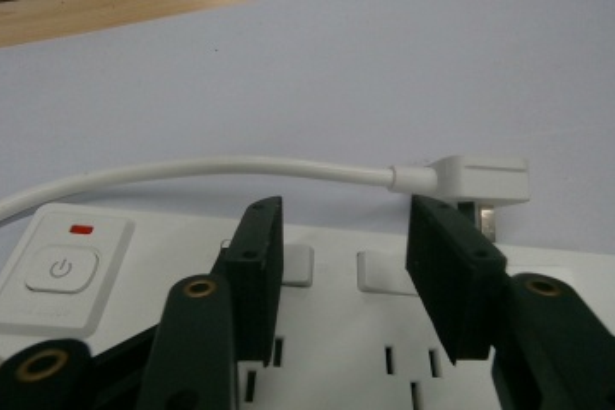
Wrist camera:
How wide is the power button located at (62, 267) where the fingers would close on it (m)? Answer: Somewhere near 0.018 m.
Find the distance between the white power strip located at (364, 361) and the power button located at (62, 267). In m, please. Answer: I'd say 0.090 m.
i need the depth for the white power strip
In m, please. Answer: Approximately 0.102 m.
